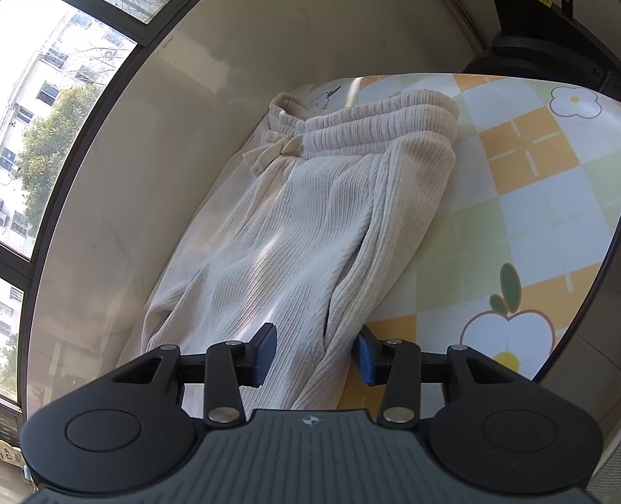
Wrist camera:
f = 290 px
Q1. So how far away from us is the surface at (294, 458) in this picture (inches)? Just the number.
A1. 1.7

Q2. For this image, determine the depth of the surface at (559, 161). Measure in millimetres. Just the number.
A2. 107

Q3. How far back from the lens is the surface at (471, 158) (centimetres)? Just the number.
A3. 15.0

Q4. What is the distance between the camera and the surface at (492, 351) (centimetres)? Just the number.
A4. 10.2

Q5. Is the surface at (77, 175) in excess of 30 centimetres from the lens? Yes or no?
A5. Yes.

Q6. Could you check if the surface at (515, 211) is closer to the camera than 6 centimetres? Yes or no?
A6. No.

